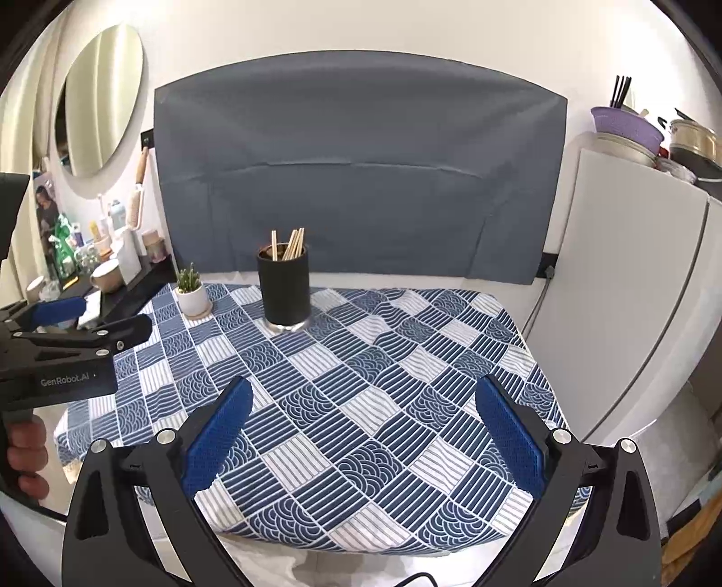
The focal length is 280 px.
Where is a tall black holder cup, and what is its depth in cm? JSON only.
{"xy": [284, 280], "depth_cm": 51.7}
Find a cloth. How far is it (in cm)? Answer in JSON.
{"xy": [364, 447], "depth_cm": 36.3}
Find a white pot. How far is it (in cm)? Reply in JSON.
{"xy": [194, 302], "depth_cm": 56.7}
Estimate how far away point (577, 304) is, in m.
0.621
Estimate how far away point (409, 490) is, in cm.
30.5
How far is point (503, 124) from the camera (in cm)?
53.5
